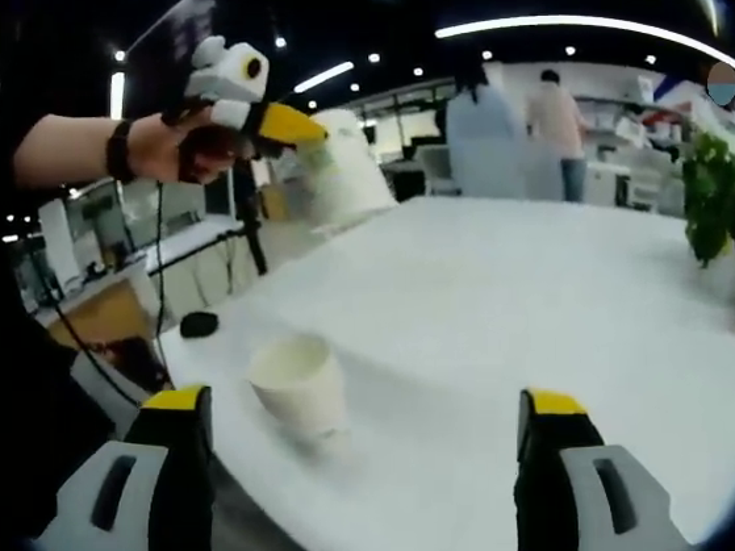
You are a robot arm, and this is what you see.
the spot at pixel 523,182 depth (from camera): 1.01 meters.
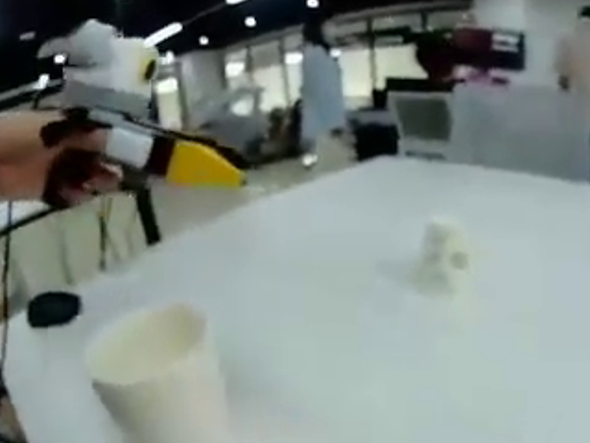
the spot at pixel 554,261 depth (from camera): 0.46 meters.
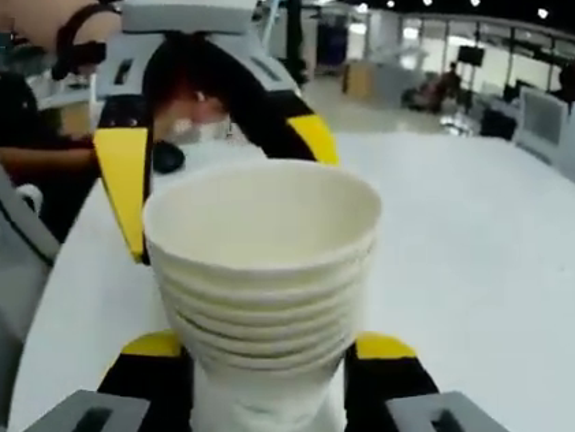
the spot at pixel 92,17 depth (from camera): 0.15 meters.
